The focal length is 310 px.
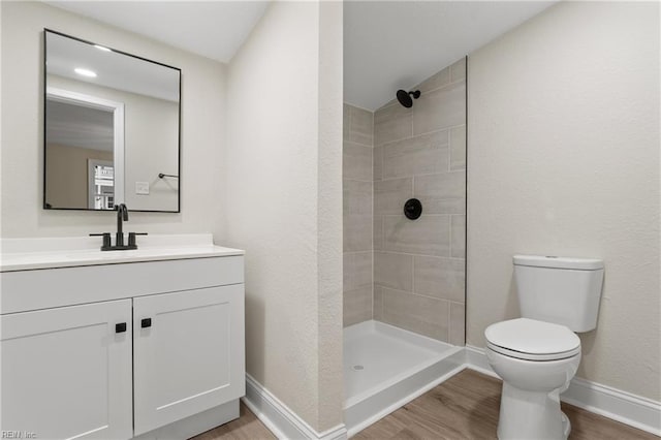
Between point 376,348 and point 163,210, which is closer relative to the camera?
point 163,210

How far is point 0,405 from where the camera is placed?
1043mm

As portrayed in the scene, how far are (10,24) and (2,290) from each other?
4.18 feet

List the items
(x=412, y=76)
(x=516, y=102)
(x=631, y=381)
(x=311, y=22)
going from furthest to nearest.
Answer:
(x=412, y=76)
(x=516, y=102)
(x=631, y=381)
(x=311, y=22)

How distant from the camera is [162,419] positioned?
4.41 ft

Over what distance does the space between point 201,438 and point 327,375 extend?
70 centimetres

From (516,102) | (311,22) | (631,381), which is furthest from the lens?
(516,102)

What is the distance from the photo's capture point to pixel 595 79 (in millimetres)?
1649

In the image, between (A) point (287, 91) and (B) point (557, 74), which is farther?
(B) point (557, 74)

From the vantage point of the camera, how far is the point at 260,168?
1690mm

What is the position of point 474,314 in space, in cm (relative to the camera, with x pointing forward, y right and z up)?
(215, 99, -65)

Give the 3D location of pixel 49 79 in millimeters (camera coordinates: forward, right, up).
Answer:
(1536, -1376, 689)

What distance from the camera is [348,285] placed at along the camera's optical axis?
262cm

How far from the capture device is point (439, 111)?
7.59 feet

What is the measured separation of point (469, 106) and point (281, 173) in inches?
58.0

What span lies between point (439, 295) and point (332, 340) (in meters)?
1.27

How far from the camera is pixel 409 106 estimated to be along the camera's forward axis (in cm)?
242

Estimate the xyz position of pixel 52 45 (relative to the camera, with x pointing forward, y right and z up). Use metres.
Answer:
(1.54, -1.36, 0.85)

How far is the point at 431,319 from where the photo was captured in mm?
2371

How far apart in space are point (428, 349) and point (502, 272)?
808mm

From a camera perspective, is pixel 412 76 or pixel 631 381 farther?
pixel 412 76

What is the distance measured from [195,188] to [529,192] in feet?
6.73

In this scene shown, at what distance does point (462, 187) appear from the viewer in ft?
7.25
